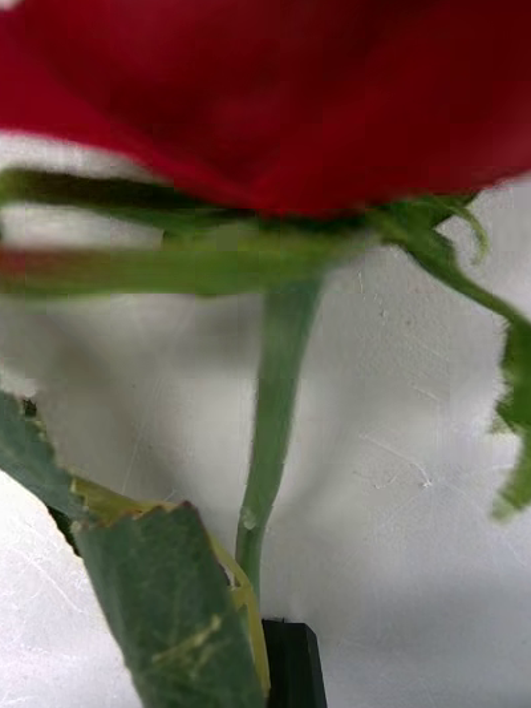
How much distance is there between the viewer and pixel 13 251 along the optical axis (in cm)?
9.3

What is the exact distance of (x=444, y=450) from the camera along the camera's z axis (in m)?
0.098

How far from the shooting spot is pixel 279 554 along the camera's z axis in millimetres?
101

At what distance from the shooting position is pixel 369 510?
10.0cm

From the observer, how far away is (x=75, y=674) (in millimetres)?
105

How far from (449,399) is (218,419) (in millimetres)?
43

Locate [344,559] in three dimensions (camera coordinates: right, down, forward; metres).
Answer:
(0.016, 0.041, 0.101)

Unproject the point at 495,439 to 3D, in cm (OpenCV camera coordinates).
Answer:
(4.3, 1.6, 9.8)

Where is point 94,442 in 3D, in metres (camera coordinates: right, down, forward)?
(-0.033, 0.017, 0.099)

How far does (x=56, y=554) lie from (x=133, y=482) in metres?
0.022

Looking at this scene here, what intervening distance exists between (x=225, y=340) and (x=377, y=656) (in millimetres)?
71

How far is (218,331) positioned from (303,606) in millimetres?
57

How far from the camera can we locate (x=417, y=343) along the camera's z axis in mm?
96

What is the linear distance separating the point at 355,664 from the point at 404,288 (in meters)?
0.076

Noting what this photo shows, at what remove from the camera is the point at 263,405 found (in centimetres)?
9.8

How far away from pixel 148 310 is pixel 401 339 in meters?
0.047

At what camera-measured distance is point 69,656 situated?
10.4 cm

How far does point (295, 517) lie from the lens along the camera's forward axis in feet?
0.328
